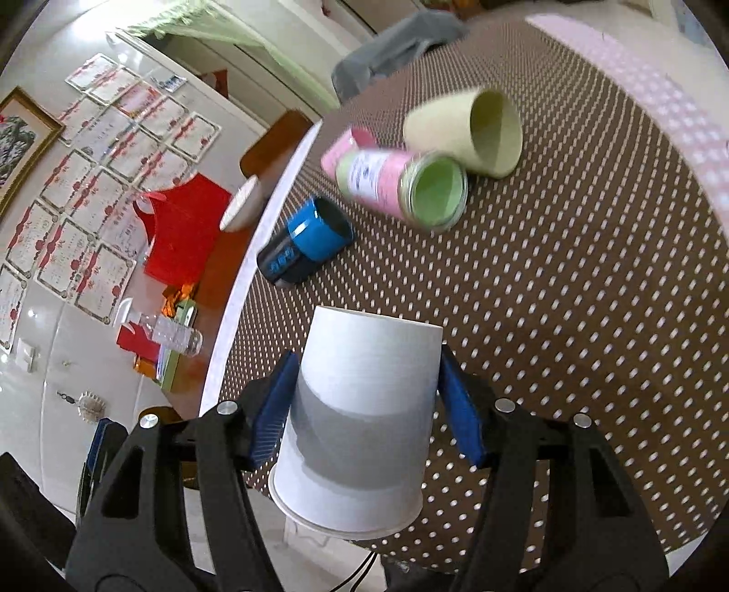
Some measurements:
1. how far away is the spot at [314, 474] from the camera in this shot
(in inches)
3.2 inches
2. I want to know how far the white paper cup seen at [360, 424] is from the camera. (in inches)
3.3 inches
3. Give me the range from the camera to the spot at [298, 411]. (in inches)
3.7 inches
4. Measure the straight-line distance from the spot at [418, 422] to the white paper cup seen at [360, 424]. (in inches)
0.8 inches
